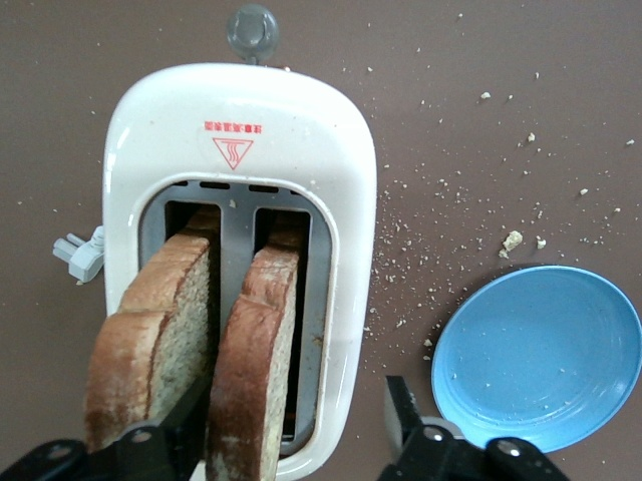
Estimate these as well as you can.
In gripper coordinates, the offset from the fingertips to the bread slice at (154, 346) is 0.045 m to the left, 0.032 m up and 0.034 m back.
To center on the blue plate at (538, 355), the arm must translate right.
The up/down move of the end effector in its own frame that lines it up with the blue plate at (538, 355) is 0.064 m down.
